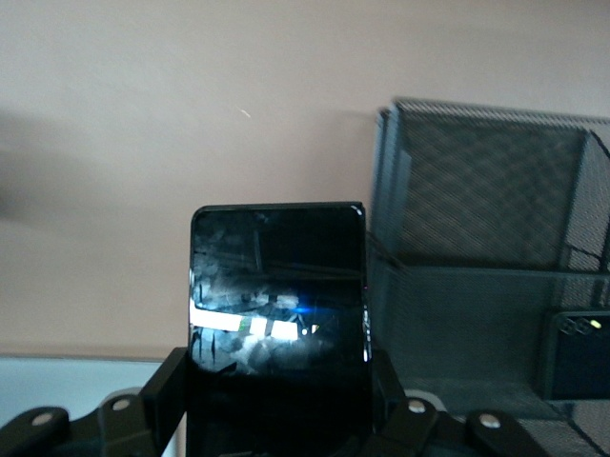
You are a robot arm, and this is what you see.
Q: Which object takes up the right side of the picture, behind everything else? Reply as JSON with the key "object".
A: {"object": "black wire mesh organizer"}
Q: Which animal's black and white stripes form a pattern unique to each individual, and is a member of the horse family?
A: The zebra
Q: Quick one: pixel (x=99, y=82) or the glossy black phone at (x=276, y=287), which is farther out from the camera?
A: Pixel (x=99, y=82).
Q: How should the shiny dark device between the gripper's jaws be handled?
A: Hold it gently by its edges with light, even pressure so the glass doesn't crack or slip.
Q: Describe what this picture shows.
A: A glossy black phone-like device stands upright between black gripper jaws, in front of a plain pale wall and a dark mesh organizer.
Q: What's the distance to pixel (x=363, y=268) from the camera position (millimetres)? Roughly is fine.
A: 143mm.
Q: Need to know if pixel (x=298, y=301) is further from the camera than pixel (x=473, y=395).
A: Nope.
